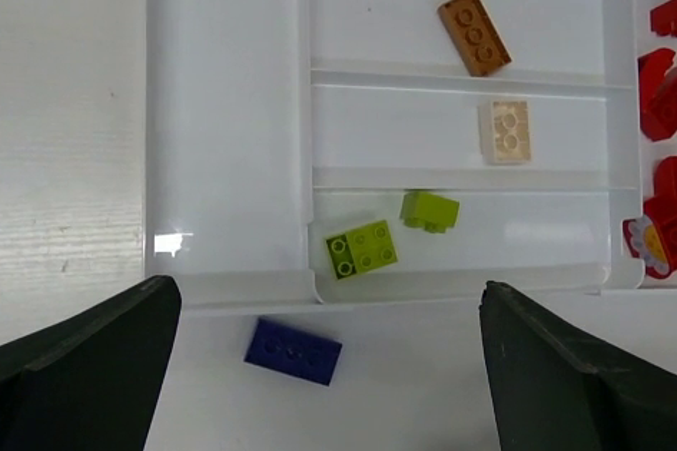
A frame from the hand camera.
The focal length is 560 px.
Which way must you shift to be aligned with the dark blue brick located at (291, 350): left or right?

From what I can see, left.

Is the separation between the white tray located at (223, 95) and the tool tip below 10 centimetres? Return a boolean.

false

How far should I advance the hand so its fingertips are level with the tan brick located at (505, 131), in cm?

About 24.5 centimetres.

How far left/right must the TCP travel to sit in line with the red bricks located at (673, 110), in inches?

Should be 10.9 inches to the right.

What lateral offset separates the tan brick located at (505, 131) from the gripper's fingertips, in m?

Approximately 0.125 metres to the right.

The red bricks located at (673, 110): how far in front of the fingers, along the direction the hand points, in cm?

29.1 centimetres forward.

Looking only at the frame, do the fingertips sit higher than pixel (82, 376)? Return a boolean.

True.

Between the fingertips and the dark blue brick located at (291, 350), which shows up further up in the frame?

In the frame, the fingertips appear further up.

